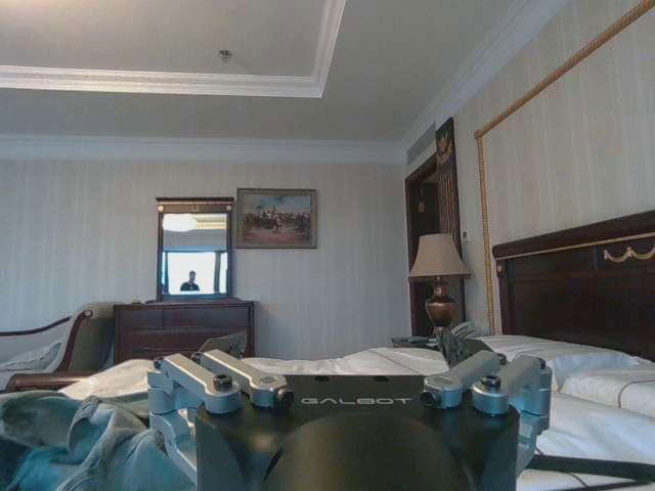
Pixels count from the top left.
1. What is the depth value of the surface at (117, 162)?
The camera sees the surface at (117, 162) at a depth of 3879 mm.
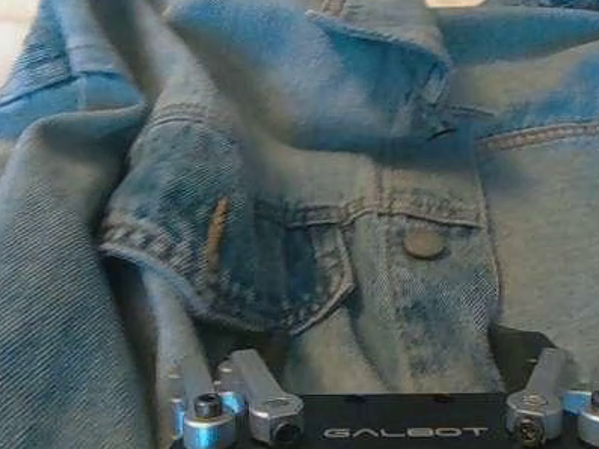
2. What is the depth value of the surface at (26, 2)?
The camera sees the surface at (26, 2) at a depth of 402 mm.
